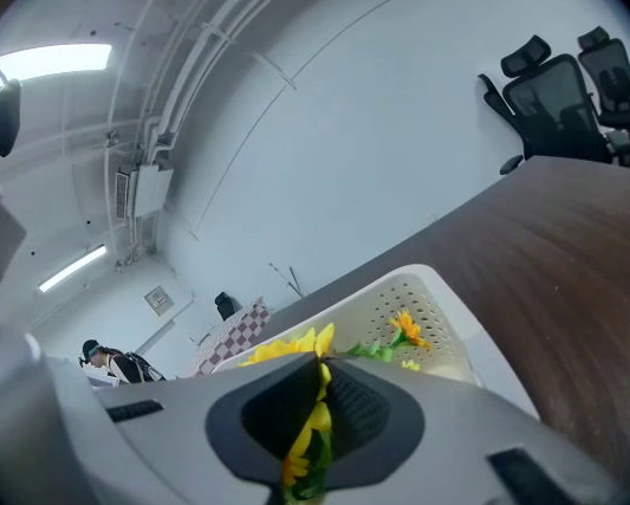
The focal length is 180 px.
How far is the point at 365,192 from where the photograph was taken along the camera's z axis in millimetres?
1466

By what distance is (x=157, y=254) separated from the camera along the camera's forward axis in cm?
332.5

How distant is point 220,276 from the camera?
109.59 inches

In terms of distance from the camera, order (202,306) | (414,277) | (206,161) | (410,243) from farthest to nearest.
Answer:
(202,306)
(206,161)
(410,243)
(414,277)

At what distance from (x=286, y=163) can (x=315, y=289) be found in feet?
4.708

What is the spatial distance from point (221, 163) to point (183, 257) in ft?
7.003

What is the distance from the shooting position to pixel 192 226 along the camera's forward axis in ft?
8.197

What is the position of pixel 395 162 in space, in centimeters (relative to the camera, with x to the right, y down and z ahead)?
(63.5, -72.2, 127.4)

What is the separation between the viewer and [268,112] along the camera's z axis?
141.7 cm

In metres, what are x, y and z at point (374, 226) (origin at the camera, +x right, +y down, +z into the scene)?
(0.536, -0.240, 1.571)

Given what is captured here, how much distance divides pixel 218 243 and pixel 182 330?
7.590 ft

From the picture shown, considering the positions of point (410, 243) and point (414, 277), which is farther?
point (410, 243)

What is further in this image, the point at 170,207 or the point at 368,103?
the point at 170,207

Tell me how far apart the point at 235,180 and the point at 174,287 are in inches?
121.88

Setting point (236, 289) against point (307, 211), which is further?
point (236, 289)

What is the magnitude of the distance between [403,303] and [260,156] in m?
1.914

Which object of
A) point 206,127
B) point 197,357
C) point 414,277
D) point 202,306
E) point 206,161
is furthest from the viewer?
point 202,306

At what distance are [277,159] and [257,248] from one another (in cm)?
110.9

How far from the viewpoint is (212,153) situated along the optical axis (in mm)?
1808

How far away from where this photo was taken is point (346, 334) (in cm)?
17.1

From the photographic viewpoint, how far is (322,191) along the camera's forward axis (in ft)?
5.245

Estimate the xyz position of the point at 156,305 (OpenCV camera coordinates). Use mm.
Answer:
(-3258, 1053, 2870)

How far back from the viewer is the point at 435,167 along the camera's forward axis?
117.0 centimetres
